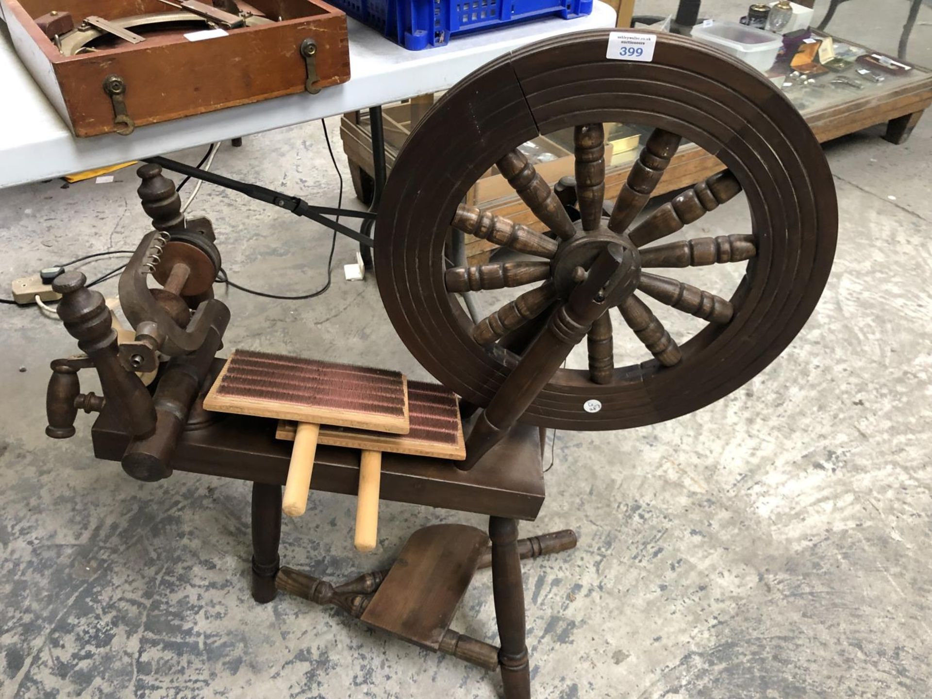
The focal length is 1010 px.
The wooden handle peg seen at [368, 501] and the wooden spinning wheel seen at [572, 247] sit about 33.2 cm from each other.
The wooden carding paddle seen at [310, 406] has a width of 21.2 cm.
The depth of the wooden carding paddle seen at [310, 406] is 106.1 cm.
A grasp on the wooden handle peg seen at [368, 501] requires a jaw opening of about 2.1 cm.
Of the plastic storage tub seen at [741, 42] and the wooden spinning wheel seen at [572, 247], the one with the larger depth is the plastic storage tub.
